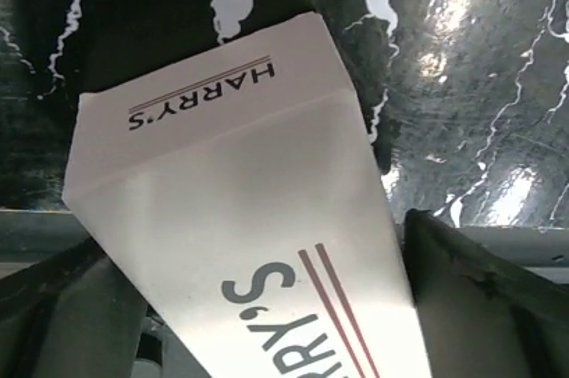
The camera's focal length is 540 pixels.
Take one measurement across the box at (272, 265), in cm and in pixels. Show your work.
True span ~ 5.2 cm
Endpoints: (156, 309), (391, 222)
Span in pixels = sqrt((391 - 156)**2 + (309 - 222)**2) = 251 px
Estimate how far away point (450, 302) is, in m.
0.114
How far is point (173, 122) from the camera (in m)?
0.102
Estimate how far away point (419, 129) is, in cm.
14.6
